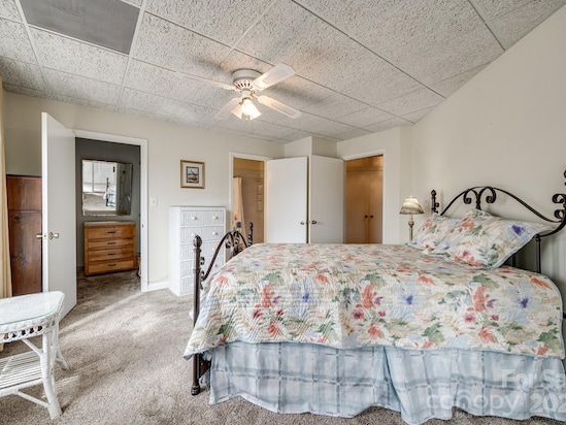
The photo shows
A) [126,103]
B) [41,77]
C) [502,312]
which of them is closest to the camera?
[502,312]

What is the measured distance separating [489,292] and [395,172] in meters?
2.57

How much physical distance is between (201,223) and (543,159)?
3.38 metres

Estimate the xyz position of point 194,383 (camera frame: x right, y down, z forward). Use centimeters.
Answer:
(-55, 106, 155)

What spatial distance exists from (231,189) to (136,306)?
2.10m

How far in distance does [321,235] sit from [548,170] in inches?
111

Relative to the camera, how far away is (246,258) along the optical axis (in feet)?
5.89

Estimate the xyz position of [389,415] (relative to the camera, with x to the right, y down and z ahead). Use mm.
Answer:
(586, 1123, 1417)

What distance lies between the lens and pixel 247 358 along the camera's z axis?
1.48m

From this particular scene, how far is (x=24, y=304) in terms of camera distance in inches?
59.3

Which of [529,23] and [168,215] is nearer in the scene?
[529,23]

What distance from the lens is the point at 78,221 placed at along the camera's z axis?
434 centimetres

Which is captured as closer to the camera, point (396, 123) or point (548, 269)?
point (548, 269)

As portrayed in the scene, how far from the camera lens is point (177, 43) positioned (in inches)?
70.6

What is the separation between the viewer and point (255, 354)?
1464 mm

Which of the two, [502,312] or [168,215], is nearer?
[502,312]

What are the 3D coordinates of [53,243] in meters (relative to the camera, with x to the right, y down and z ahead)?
(-2.20, 0.30, 2.36)

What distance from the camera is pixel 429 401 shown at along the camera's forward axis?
1409 mm

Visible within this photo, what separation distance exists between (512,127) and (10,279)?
417 centimetres

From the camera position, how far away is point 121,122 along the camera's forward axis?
10.6ft

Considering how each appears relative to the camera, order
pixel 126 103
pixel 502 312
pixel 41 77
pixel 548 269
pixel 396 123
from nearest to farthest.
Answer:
pixel 502 312, pixel 548 269, pixel 41 77, pixel 126 103, pixel 396 123

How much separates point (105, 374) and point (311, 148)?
12.2ft

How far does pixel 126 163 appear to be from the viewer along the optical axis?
15.3ft
